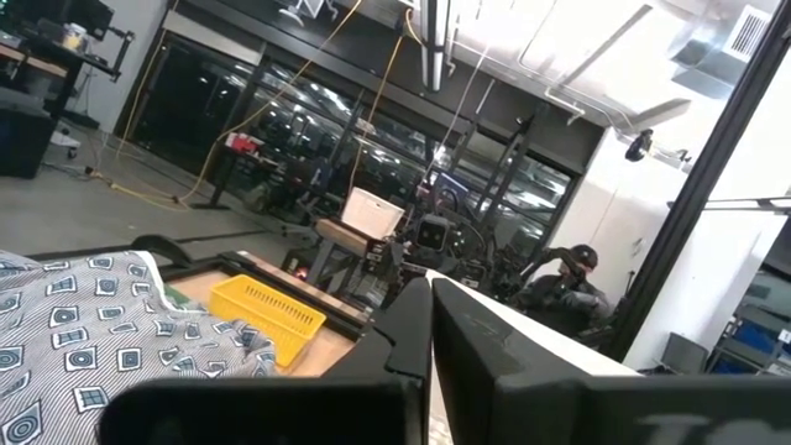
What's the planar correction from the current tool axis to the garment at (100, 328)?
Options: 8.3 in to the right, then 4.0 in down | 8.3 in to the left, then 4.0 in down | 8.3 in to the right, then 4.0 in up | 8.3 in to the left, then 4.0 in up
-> 8.3 in to the left, then 4.0 in down
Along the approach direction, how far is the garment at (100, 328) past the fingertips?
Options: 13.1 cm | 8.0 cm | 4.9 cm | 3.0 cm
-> 13.1 cm
